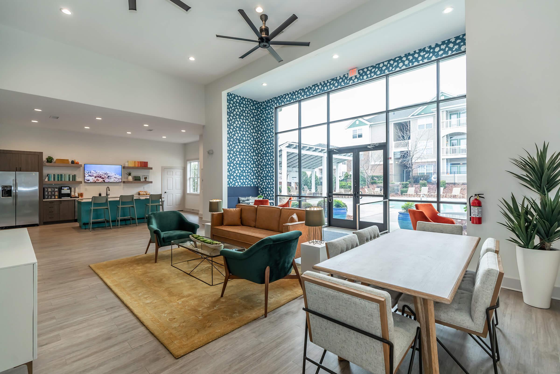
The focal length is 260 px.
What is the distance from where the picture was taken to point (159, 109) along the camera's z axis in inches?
265

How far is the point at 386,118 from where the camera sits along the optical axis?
20.3 feet

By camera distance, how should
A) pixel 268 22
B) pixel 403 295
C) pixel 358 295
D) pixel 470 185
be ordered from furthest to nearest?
pixel 268 22
pixel 470 185
pixel 403 295
pixel 358 295

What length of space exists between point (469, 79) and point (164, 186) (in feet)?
36.6

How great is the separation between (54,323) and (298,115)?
23.1 feet

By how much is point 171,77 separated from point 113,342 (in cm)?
653

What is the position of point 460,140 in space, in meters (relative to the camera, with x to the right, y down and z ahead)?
(3.60, -0.92, 5.16)

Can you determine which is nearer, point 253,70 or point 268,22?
point 268,22

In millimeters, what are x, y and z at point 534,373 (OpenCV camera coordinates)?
(1759, 1287, 1785)

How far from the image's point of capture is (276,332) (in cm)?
235

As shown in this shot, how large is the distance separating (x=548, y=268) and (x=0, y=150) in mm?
11682

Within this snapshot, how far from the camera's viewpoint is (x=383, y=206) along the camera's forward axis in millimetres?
6340

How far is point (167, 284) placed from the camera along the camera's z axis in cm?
341

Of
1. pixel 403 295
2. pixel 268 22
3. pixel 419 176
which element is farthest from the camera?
pixel 419 176

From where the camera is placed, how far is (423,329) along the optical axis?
5.23ft

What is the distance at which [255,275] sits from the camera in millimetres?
2689

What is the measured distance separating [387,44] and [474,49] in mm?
2242

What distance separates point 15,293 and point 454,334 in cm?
335

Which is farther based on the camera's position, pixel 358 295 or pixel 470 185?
pixel 470 185

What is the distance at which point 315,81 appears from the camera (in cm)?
725

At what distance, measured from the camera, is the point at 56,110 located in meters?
6.14

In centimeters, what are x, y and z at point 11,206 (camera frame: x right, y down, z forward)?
(-767, 57, 738)
